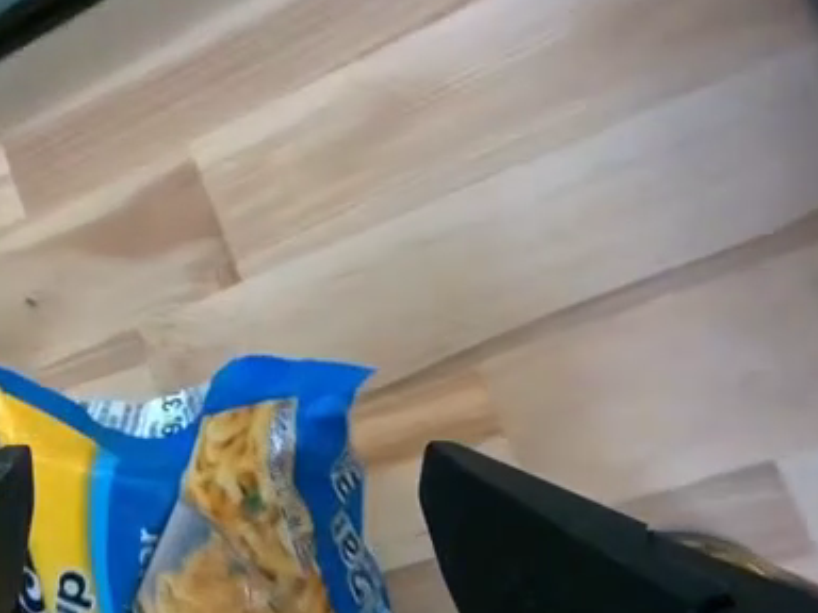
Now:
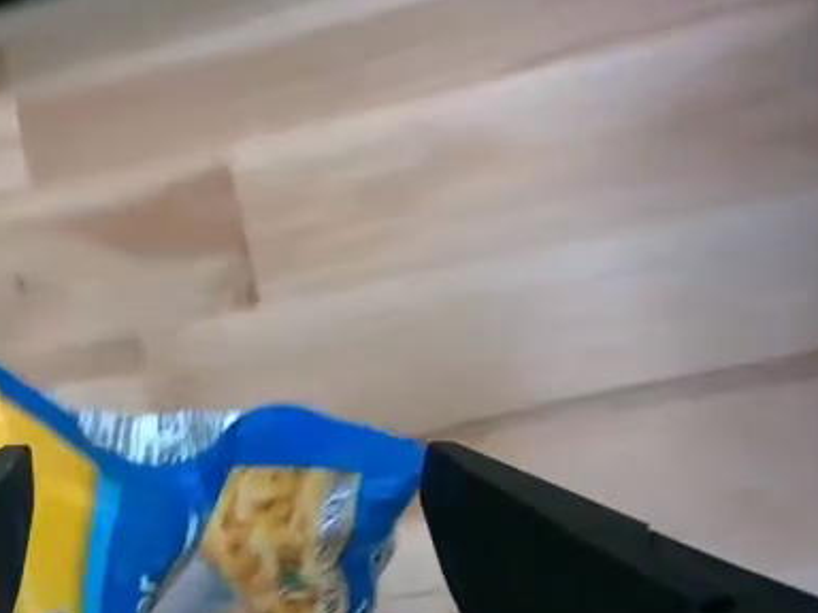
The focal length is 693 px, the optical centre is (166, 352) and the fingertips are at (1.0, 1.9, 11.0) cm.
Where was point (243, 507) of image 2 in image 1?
[211, 449]
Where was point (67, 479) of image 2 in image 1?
[68, 459]
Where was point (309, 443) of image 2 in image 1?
[264, 383]
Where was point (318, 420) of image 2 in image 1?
[273, 362]
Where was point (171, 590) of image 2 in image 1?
[164, 536]
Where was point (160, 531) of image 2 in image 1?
[160, 489]
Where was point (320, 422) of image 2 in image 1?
[275, 364]
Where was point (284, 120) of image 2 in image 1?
[237, 109]
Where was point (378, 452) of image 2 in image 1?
[320, 378]
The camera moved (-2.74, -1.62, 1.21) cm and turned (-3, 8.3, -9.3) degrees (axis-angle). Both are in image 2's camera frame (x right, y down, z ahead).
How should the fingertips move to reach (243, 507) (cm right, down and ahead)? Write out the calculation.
In image 1: (211, 449)
Lens distortion: small
Without the rotation = (211, 449) rotated by (3, -8.3, 9.3) degrees = (98, 410)
Parallax in x = 98 - 243 = -145 px
Pixels from centre = 98 - 166 = -68 px
Depth = (focal length × move right - pixels from centre × move ahead) / parallax = (693 × (-2.74) - (-68) × 1.21) / (-145) = (-1898.82 - (-82.28)) / (-145) = -1816.54 / (-145) = 12.5 cm
Right of the camera = (x - centre x) × depth / focal length = (243 - 166) × 12.5 / 693 = 1.4 cm
Down from the camera = (y - centre y) × depth / focal length = (507 - 352) × 12.5 / 693 = 2.8 cm
From the fingertips = (right, down, depth) - fingertips = (1.4, 2.8, 12.5) - (1.0, 1.9, 11.0) = (0.4, 0.9, 1.5) cm
Is that point where the fingertips would close? maybe
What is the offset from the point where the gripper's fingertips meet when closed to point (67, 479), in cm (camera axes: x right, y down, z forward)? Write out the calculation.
In image 1: (68, 459)
Lens distortion: small
Without the rotation = (68, 459) rotated by (3, -8.3, 9.3) degrees = (-50, 399)
Parallax in x = -50 - 67 = -117 px
Pixels from centre = -50 - 166 = -216 px
Depth = (focal length × move right - pixels from centre × move ahead) / parallax = (693 × (-2.74) - (-216) × 1.21) / (-117) = (-1898.82 - (-261.36)) / (-117) = -1637.46 / (-117) = 14.0 cm
Right of the camera = (x - centre x) × depth / focal length = (67 - 166) × 14.0 / 693 = -2.0 cm
Down from the camera = (y - centre y) × depth / focal length = (479 - 352) × 14.0 / 693 = 2.6 cm
From the fingertips = (right, down, depth) - fingertips = (-2.0, 2.6, 14.0) - (1.0, 1.9, 11.0) = (-3.0, 0.7, 3.0) cm
Is that point where the fingertips would close? no
